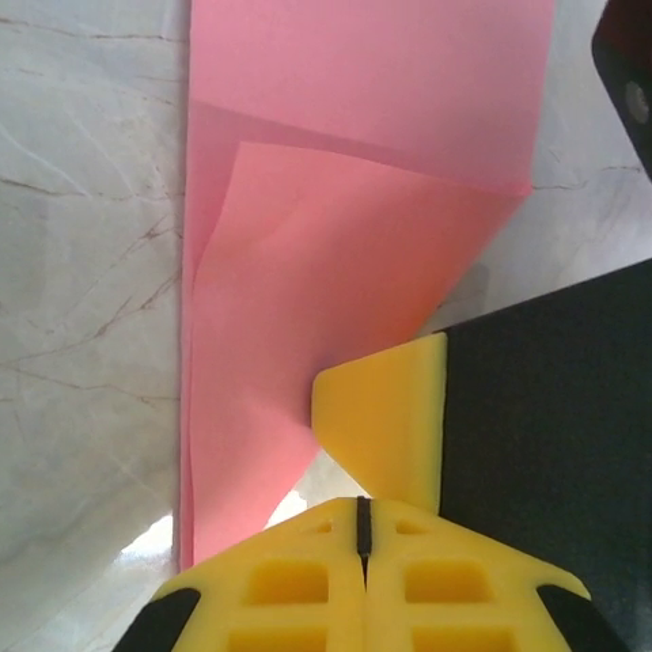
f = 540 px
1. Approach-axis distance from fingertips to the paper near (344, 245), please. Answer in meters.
0.045
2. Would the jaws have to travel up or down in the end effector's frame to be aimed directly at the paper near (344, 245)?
up
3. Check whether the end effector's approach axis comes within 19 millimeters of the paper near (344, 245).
no
